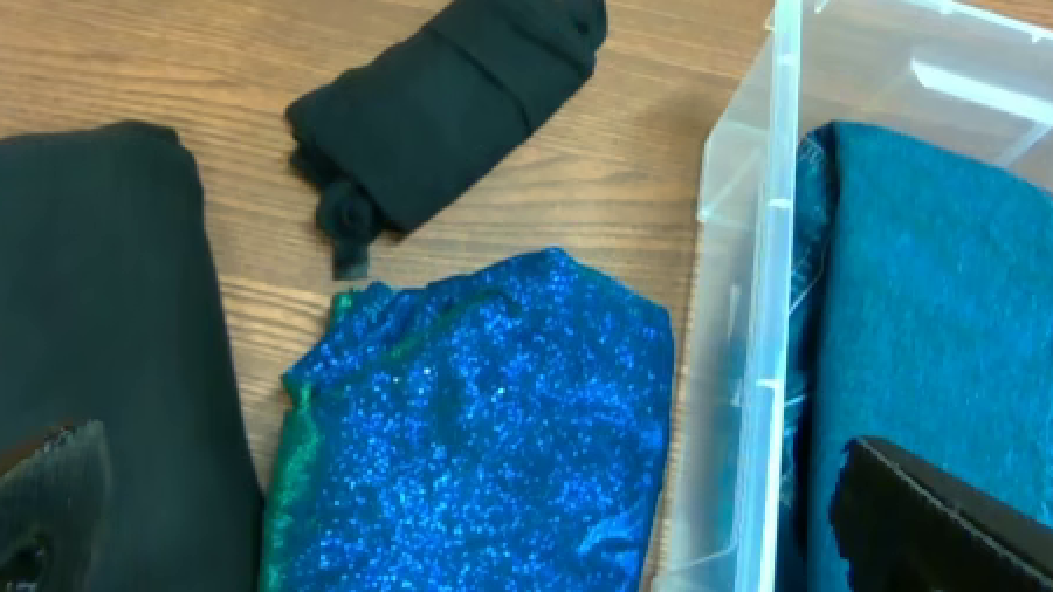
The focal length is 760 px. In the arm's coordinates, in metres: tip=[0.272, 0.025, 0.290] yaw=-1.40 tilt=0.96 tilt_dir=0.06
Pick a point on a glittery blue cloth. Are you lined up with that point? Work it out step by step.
Glittery blue cloth: at (469, 471)
Going straight down, the gripper lands at: (370, 553)
Offset right in the picture ~ 0.038 m
Offset up in the picture ~ 0.031 m
Picture right, in the arm's axes = (cos(yaw), sin(yaw)) = (cos(-1.40), sin(-1.40)) = (0.170, -0.985)
Picture up, in the arm's axes = (-sin(yaw), cos(yaw)) = (0.985, 0.170)
Move = offset right * picture right + offset up * picture up = 0.038 * (0.170, -0.985) + 0.031 * (0.985, 0.170) = (0.037, -0.032) m
New position = tip + move = (0.272, 0.025) + (0.037, -0.032) = (0.309, -0.007) m
Distance to move = sqrt(0.037**2 + (-0.032)**2) = 0.049 m
Lined up (within 0.02 m)? 0.049 >= 0.02, so no
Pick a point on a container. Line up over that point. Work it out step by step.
Container: at (890, 54)
Going straight down, the gripper lands at: (370, 553)
Offset right in the picture ~ 0.267 m
Offset up in the picture ~ 0.251 m
Picture right, in the arm's axes = (cos(yaw), sin(yaw)) = (cos(-1.40), sin(-1.40)) = (0.170, -0.985)
Picture up, in the arm's axes = (-sin(yaw), cos(yaw)) = (0.985, 0.170)
Move = offset right * picture right + offset up * picture up = 0.267 * (0.170, -0.985) + 0.251 * (0.985, 0.170) = (0.293, -0.220) m
New position = tip + move = (0.272, 0.025) + (0.293, -0.220) = (0.565, -0.195) m
Distance to move = sqrt(0.293**2 + (-0.220)**2) = 0.366 m
Lined up before the move (within 0.02 m)? 0.366 >= 0.02, so no
